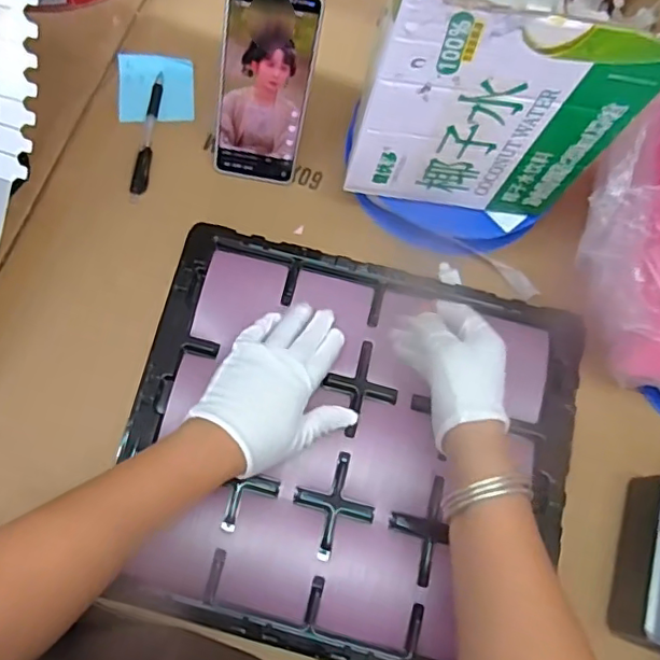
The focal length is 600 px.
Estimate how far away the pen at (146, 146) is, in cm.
59.7
